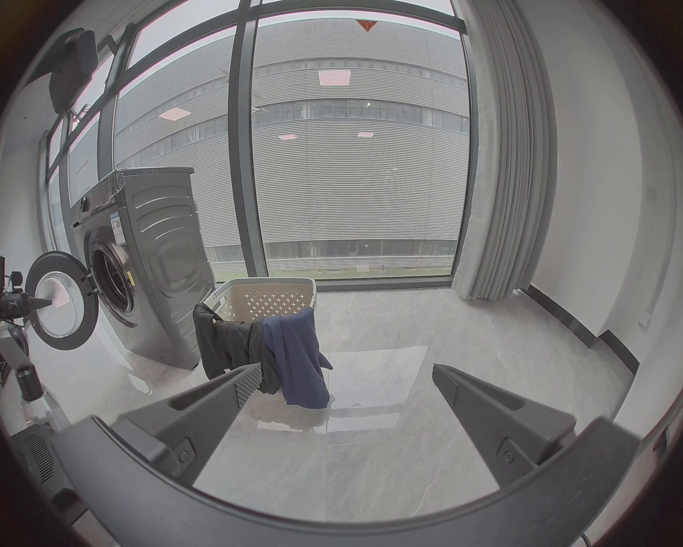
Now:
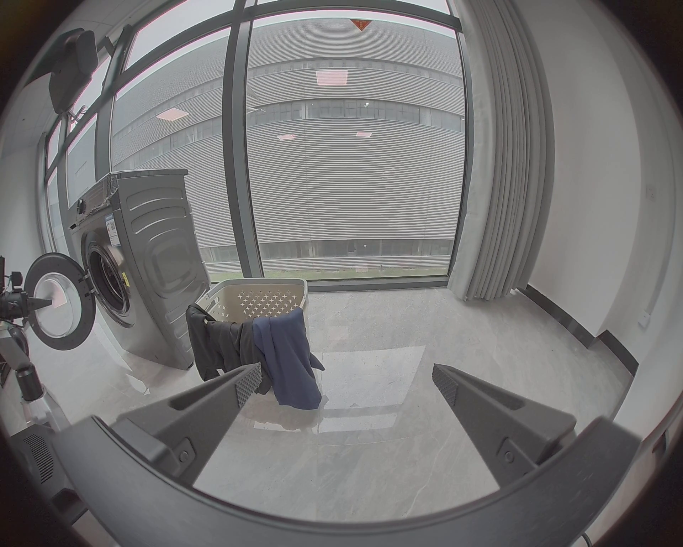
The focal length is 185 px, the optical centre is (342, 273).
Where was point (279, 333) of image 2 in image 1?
[289, 333]
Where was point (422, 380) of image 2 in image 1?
[428, 379]
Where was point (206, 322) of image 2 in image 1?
[214, 321]
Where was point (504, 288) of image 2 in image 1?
[507, 289]
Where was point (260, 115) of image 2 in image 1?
[262, 115]
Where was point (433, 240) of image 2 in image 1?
[435, 241]
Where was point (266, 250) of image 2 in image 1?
[268, 250]
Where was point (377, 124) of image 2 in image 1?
[378, 124]
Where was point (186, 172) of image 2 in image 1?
[192, 170]
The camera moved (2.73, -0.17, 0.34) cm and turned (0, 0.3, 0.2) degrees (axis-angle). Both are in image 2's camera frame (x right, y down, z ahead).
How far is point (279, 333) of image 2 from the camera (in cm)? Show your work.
Match in image 1: (289, 333)
Lens distortion: small
With the camera's turn undone = (289, 333) rotated by (0, -0.3, -0.2) degrees = (288, 333)
Disparity in x = 288 − 279 = 9 px, too small to triangulate
Estimated depth ≈ 45.7 cm
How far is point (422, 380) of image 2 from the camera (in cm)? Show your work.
Match in image 1: (428, 379)
Lens distortion: too large to triangulate
Estimated depth ≈ 63.6 cm
